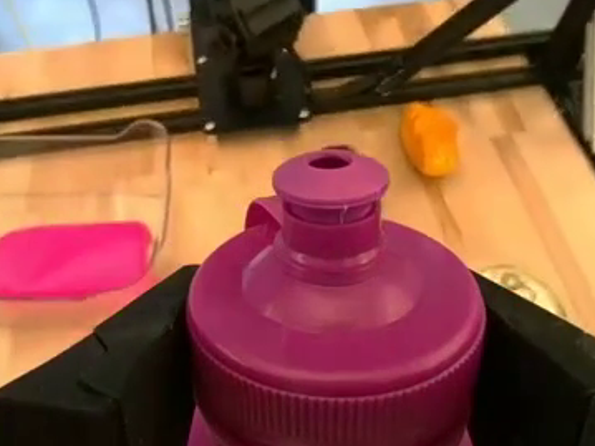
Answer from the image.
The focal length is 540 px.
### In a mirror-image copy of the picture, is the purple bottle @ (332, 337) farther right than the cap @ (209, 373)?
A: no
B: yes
A

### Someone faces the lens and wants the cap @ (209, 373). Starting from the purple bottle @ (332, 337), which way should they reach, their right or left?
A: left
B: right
B

